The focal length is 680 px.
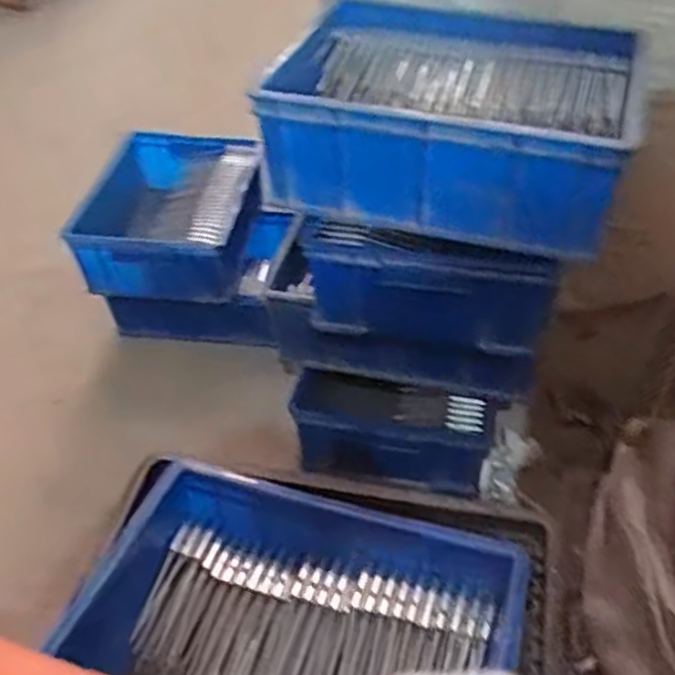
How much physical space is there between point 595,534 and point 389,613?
380mm

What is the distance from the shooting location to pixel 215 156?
128.0 cm

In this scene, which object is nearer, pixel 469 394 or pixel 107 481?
pixel 469 394

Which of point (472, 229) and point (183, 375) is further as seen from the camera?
point (183, 375)

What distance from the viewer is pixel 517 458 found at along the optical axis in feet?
3.402

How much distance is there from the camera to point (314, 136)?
729 millimetres

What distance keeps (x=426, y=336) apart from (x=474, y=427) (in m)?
0.206

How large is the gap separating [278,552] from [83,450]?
2.574 ft

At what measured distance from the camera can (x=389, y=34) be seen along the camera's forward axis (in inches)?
33.87

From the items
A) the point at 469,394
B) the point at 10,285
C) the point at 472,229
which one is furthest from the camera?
the point at 10,285

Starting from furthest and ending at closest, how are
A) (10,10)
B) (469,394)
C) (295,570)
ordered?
(10,10)
(469,394)
(295,570)

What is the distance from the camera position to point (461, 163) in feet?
2.257

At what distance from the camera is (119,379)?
4.174ft

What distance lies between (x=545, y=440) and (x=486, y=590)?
0.529 meters

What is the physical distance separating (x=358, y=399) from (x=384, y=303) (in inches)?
11.38

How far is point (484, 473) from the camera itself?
1.015m

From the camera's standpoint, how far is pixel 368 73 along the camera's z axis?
2.813ft

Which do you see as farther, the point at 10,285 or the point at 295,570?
the point at 10,285

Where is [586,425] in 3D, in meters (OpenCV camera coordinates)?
(0.399, 0.141, 1.067)

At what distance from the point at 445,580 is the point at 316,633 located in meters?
0.125

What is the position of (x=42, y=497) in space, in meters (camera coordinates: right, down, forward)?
(-0.563, 0.307, 1.308)

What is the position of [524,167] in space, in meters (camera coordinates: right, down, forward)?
(0.187, -0.169, 0.672)

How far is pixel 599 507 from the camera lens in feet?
2.790
